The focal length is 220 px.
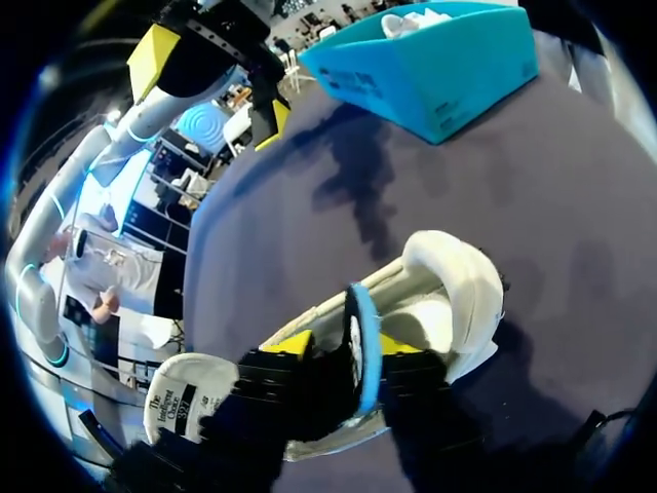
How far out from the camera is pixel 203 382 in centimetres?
8.1

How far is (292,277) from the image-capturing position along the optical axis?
0.867 ft

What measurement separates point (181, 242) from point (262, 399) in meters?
3.195

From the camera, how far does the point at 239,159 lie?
1.996ft

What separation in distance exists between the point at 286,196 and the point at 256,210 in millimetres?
88

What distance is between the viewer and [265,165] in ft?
1.472

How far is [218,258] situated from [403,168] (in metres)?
0.398

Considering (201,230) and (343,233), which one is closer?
(343,233)

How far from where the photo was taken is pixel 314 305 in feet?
0.754

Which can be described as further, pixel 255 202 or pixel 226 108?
pixel 226 108

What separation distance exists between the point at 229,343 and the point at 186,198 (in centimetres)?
380.5

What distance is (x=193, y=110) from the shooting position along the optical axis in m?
1.846

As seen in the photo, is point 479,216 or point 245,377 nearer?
point 245,377

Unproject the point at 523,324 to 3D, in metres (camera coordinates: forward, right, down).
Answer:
(0.117, 0.140, 0.056)

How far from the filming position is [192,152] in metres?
3.498

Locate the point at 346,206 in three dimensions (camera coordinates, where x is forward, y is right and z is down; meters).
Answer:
(0.259, 0.004, -0.055)

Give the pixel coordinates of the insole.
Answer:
(361, 350)

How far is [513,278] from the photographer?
134mm
